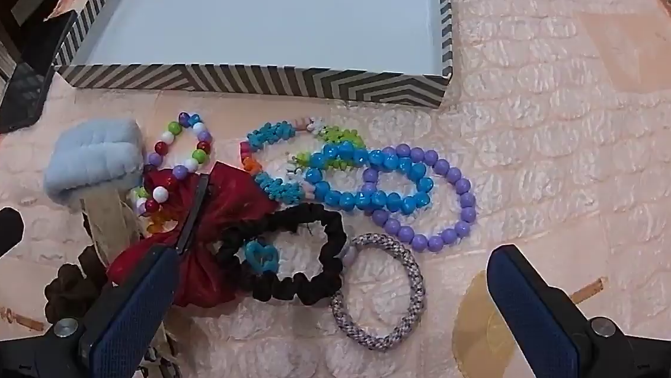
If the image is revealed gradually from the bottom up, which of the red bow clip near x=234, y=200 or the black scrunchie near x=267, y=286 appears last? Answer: The red bow clip
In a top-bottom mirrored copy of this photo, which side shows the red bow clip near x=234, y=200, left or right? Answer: Left
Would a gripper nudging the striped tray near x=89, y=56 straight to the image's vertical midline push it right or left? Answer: Right
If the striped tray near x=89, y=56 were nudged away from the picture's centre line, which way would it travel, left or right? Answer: Left
